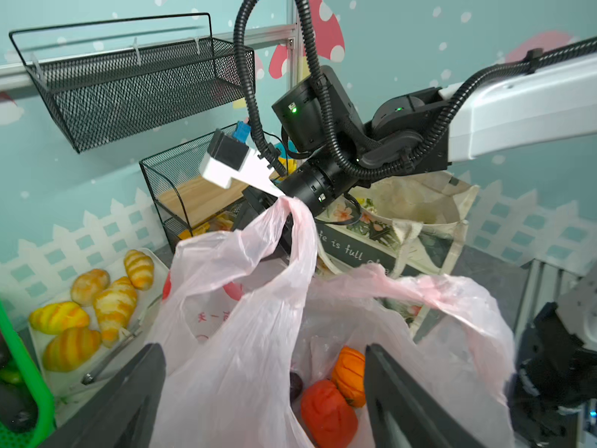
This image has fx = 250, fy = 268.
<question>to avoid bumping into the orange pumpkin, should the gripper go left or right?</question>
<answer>left</answer>
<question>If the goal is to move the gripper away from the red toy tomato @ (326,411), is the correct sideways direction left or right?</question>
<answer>left</answer>
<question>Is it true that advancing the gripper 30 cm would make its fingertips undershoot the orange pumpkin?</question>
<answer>No</answer>
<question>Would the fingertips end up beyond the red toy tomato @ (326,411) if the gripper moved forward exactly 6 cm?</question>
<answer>No</answer>
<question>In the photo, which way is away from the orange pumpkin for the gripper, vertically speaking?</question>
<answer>up</answer>
